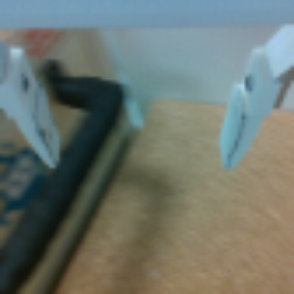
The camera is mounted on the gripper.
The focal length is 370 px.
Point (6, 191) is 0.119 m above the work surface.
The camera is 0.365 m above the work surface.
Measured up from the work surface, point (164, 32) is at 0.110 m.
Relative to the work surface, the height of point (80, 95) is 0.147 m.
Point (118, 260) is 0.000 m above the work surface.
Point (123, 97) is 0.144 m above the work surface.
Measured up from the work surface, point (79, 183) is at 0.142 m.
